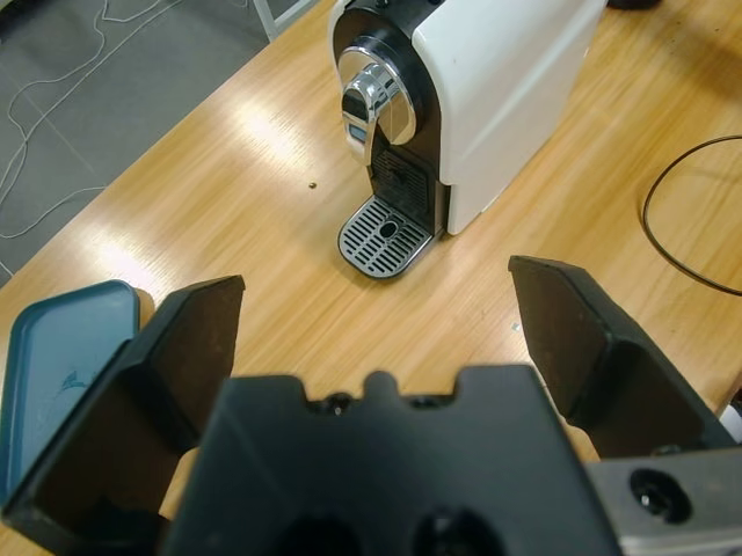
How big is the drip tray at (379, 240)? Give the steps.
True size ≈ 7.4 cm
Opposite edges: (358, 269), (401, 214)
Size in the image = √((401 - 358)² + (269 - 214)²) = 70 px
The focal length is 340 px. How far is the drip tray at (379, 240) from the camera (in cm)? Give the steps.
Distance = focal length · true size / size in the image = 340 · 7.4 / 70 = 35.9 cm
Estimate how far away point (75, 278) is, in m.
0.425
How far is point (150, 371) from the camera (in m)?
0.073
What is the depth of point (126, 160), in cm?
156.7
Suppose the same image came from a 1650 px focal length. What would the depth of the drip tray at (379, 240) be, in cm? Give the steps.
Distance = focal length · true size / size in the image = 1650 · 7.4 / 70 = 174.4 cm
